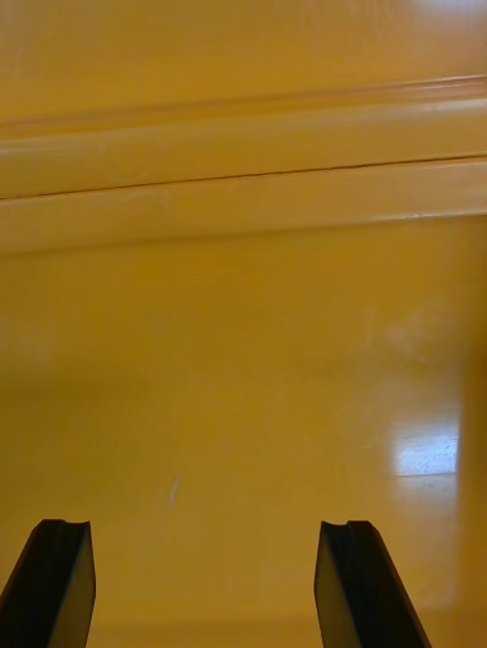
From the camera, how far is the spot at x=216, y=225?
Its depth is about 136 millimeters.
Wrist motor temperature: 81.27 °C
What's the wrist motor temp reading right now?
The wrist motor temperature is 81.27 °C.
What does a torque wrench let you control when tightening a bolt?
the tightening torque
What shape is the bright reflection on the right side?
roughly rectangular
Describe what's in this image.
A close-up of a glossy yellow-orange panelled surface with a horizontal seam across the upper part, and two dark gripper fingers at the bottom edge.
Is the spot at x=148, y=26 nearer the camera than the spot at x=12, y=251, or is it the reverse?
The spot at x=12, y=251 is closer.
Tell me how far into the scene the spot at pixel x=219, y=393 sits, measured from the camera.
Maybe 230 millimeters.
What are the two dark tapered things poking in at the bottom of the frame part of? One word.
gripper
